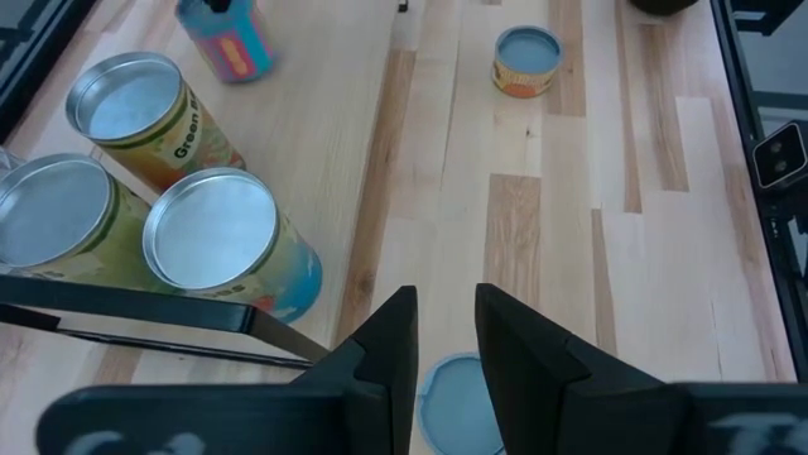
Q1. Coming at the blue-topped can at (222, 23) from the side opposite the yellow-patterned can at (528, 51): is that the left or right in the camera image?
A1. Left

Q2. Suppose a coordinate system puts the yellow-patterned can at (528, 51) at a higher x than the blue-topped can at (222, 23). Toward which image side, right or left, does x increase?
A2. Right

